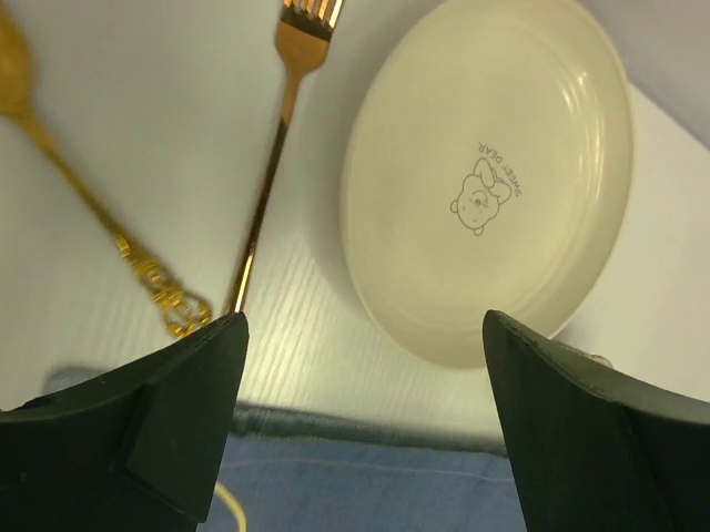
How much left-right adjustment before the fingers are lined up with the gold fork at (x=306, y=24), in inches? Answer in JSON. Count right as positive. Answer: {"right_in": -1.0}
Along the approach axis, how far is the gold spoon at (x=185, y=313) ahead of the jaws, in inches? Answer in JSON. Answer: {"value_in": 1.0}
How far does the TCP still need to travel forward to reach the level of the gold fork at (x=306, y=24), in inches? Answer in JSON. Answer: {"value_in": 4.4}
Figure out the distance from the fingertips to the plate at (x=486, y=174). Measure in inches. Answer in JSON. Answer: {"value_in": 5.5}
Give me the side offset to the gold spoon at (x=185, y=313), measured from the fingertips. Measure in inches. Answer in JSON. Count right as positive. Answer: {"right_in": -3.1}
